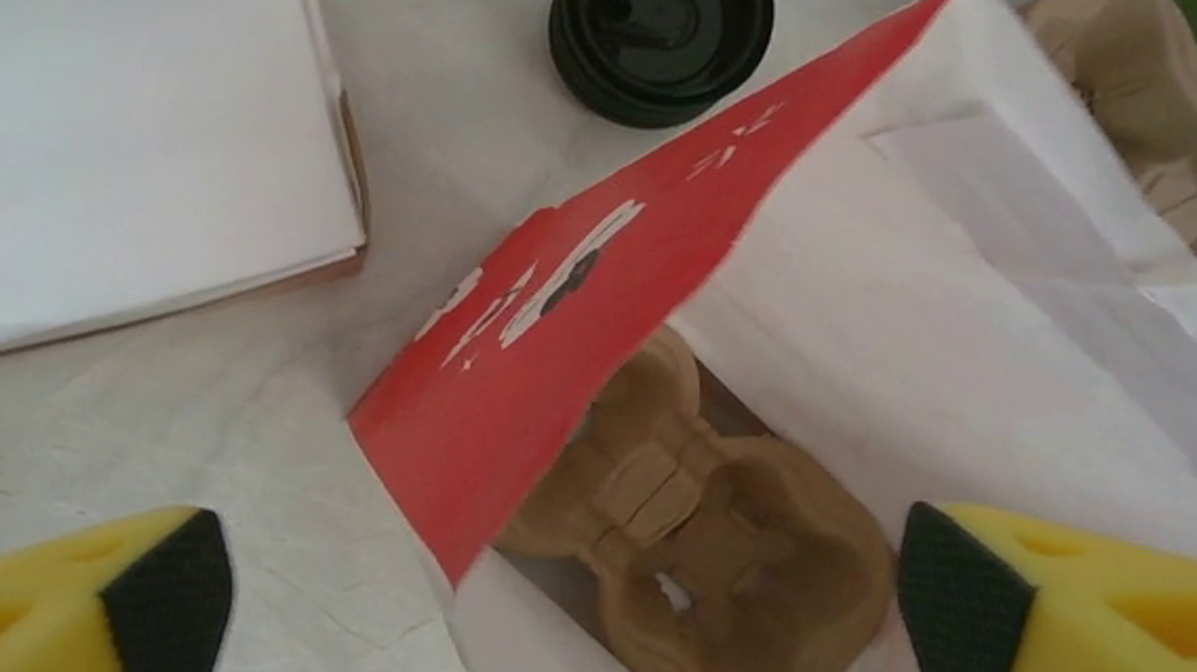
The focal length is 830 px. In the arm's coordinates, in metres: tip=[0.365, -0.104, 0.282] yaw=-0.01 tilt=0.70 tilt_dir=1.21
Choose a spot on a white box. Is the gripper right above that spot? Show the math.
White box: pixel (85, 45)
Going straight down, the gripper lands at: (385, 441)
Offset right in the image ≈ -0.109 m
Offset up in the image ≈ 0.136 m
Image right, in the arm's axes = (cos(yaw), sin(yaw)) = (cos(-0.01), sin(-0.01)) = (1.000, -0.010)
Image up, in the arm's axes = (-sin(yaw), cos(yaw)) = (0.010, 1.000)
Move = offset right × image right + offset up × image up = -0.109 × (1.000, -0.010) + 0.136 × (0.010, 1.000) = (-0.108, 0.137) m
New position = tip + move = (0.365, -0.104) + (-0.108, 0.137) = (0.257, 0.033) m
Length of the move = √((-0.108)² + 0.137²) = 0.174 m
Lined up (within 0.02 m)? 0.174 ≥ 0.02, so no
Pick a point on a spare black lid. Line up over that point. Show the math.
Spare black lid: pixel (660, 9)
Going straight down, the gripper lands at: (385, 441)
Offset right in the image ≈ 0.106 m
Offset up in the image ≈ 0.180 m
Image right, in the arm's axes = (cos(yaw), sin(yaw)) = (cos(-0.01), sin(-0.01)) = (1.000, -0.010)
Image up, in the arm's axes = (-sin(yaw), cos(yaw)) = (0.010, 1.000)
Move = offset right × image right + offset up × image up = 0.106 × (1.000, -0.010) + 0.180 × (0.010, 1.000) = (0.108, 0.179) m
New position = tip + move = (0.365, -0.104) + (0.108, 0.179) = (0.473, 0.075) m
Length of the move = √(0.108² + 0.179²) = 0.209 m
Lined up to begin with (within 0.02 m)? 0.209 ≥ 0.02, so no
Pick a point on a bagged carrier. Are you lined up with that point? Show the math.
Bagged carrier: pixel (738, 540)
Going straight down, the gripper lands at: (385, 441)
Offset right in the image ≈ 0.147 m
Offset up in the image ≈ -0.044 m
Image right, in the arm's axes = (cos(yaw), sin(yaw)) = (cos(-0.01), sin(-0.01)) = (1.000, -0.010)
Image up, in the arm's axes = (-sin(yaw), cos(yaw)) = (0.010, 1.000)
Move = offset right × image right + offset up × image up = 0.147 × (1.000, -0.010) + (-0.044) × (0.010, 1.000) = (0.147, -0.045) m
New position = tip + move = (0.365, -0.104) + (0.147, -0.045) = (0.512, -0.149) m
Length of the move = √(0.147² + (-0.045)²) = 0.154 m
Lined up (within 0.02 m)? 0.154 ≥ 0.02, so no
